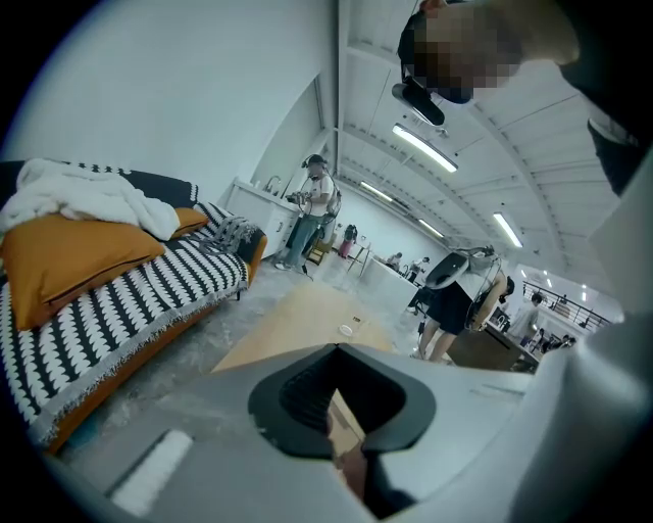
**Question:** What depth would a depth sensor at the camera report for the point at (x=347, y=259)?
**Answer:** 441 cm

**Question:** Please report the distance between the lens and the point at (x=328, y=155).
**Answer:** 331 cm

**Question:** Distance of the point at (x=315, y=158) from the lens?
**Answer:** 150 cm

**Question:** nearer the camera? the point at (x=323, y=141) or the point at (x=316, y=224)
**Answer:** the point at (x=316, y=224)

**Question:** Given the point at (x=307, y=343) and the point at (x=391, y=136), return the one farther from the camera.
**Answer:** the point at (x=391, y=136)

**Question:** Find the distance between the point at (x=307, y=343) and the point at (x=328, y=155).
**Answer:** 411 cm

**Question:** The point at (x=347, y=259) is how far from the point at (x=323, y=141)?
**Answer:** 299 cm

